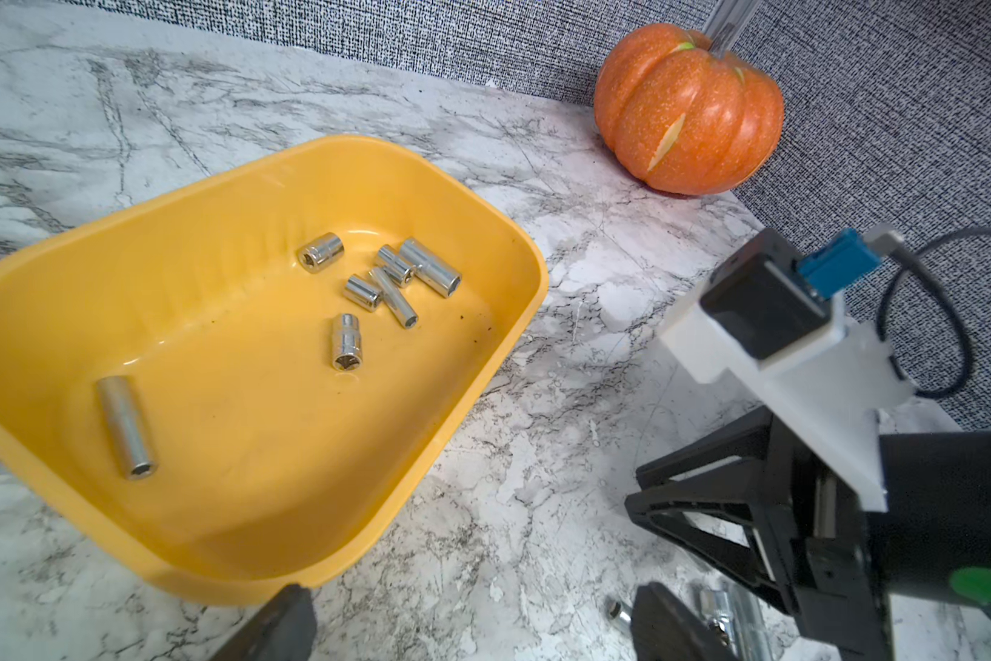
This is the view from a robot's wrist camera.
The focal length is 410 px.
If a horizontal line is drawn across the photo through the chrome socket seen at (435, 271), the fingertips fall below it.
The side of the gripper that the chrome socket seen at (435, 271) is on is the left.
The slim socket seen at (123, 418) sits 170 mm from the camera.
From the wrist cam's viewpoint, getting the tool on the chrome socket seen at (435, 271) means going up.
